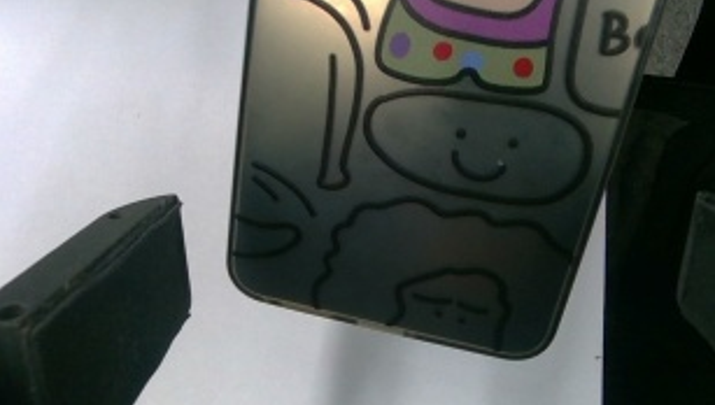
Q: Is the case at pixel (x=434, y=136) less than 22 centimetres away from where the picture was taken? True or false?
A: true
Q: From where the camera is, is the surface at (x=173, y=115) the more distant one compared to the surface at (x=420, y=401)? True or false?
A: true
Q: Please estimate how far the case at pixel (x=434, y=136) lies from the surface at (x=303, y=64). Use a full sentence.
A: The case at pixel (x=434, y=136) and the surface at (x=303, y=64) sit about 3.0 centimetres from each other.
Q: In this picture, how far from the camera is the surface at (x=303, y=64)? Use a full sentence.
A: The distance between the lens and the surface at (x=303, y=64) is 10.2 centimetres.
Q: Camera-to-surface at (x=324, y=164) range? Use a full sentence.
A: The distance from the camera to the surface at (x=324, y=164) is 10.9 centimetres.
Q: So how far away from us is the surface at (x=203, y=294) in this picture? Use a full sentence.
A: The camera sees the surface at (x=203, y=294) at a depth of 18.9 centimetres.
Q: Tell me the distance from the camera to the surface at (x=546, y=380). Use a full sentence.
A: Along the camera's viewing axis, the surface at (x=546, y=380) is 16.6 centimetres out.
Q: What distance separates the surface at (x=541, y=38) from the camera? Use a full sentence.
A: The surface at (x=541, y=38) lies at roughly 9.3 centimetres from the camera.
